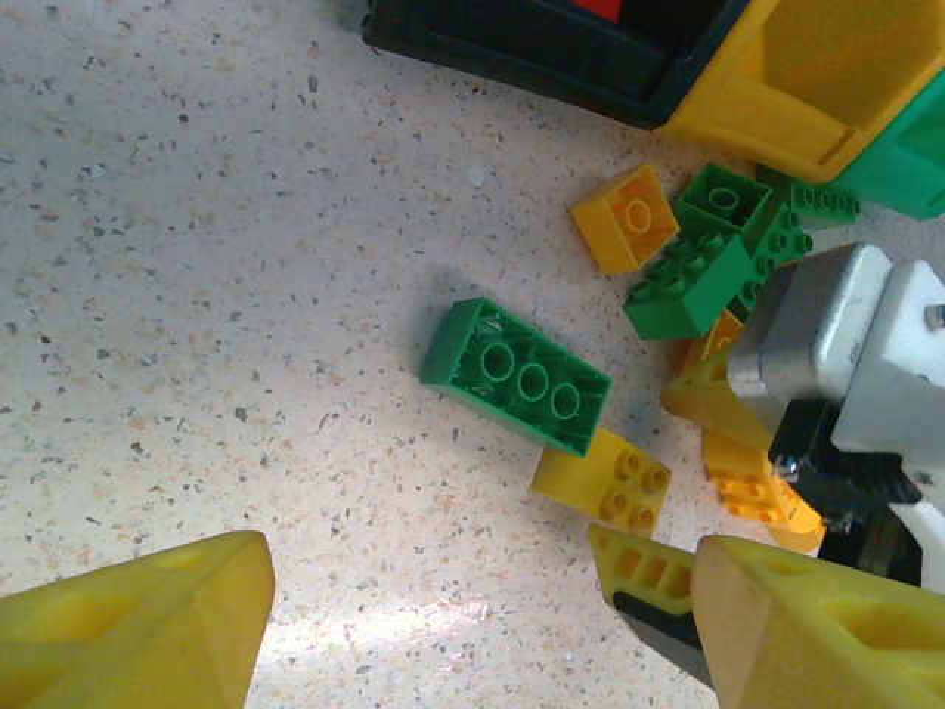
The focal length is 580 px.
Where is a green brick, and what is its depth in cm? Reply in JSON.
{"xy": [516, 377], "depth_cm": 19.3}
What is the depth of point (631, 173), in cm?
22.3
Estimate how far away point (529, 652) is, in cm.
22.1
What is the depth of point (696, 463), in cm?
27.4
